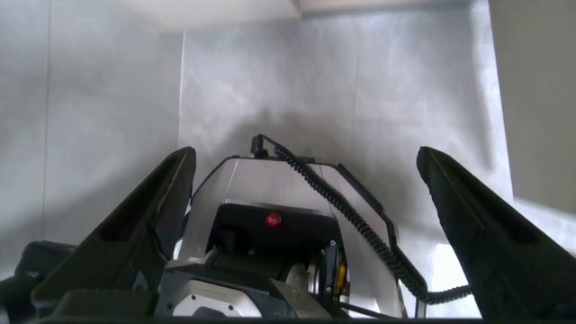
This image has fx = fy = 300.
At what distance from the camera does the point at (120, 101) appear?
Options: 15 inches | 30 inches | 7 inches | 4 inches
30 inches
At what distance from the camera does the point at (306, 81) appear?
Options: 15 inches | 33 inches | 22 inches | 10 inches
33 inches
At what distance from the camera does the point at (36, 204) appear?
Options: 16 inches | 24 inches
24 inches
At what distance from the camera does the point at (196, 107) appear?
Options: 121 inches | 38 inches | 21 inches | 68 inches
38 inches
At what distance from the camera does the point at (75, 110) appear?
Options: 26 inches | 49 inches
26 inches
